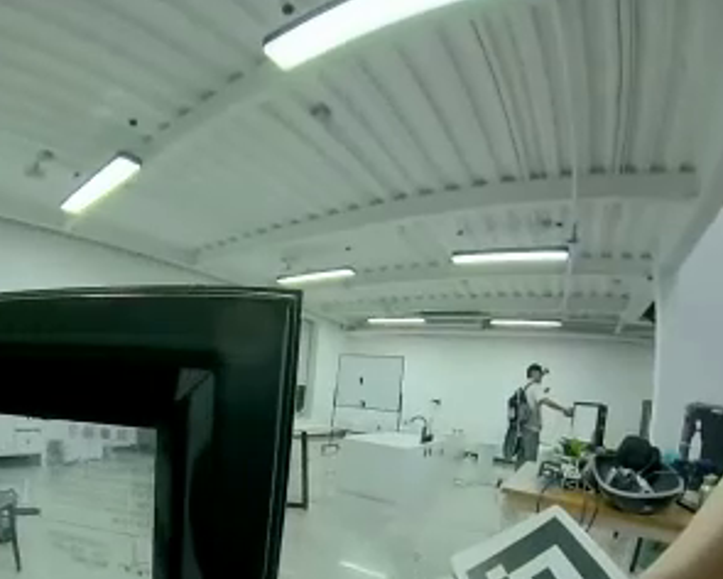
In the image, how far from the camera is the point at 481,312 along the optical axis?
5.90 m

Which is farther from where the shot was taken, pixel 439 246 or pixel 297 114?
pixel 439 246

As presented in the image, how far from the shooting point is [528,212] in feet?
12.86

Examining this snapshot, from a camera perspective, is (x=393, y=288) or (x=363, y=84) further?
(x=393, y=288)

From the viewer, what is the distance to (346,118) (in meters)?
2.72

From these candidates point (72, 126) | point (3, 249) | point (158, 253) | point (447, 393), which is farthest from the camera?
point (447, 393)

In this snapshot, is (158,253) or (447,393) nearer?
(158,253)

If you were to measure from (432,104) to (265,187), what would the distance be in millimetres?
1663

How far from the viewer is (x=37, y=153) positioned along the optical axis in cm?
245.1

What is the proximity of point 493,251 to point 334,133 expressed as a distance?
7.450 ft

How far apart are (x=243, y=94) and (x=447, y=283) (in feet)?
13.62

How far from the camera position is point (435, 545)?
2.37 m

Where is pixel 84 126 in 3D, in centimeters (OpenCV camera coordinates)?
(-189.2, -139.5, 234.3)

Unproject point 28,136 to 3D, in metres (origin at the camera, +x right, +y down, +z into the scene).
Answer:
(-2.391, -1.455, 2.236)

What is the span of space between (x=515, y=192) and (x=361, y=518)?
9.904 feet

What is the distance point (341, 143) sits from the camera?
9.832 ft

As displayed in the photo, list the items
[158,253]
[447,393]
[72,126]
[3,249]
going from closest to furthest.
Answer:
1. [72,126]
2. [3,249]
3. [158,253]
4. [447,393]

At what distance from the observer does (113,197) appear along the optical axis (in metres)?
3.31

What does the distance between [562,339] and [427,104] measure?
4.28 m

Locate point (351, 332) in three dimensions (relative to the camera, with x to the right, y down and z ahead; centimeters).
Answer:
(-13.8, 65.4, 597.3)

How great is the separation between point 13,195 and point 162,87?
232.8cm

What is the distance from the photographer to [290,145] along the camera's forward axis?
2970 mm

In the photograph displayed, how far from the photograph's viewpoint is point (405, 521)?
9.311 ft
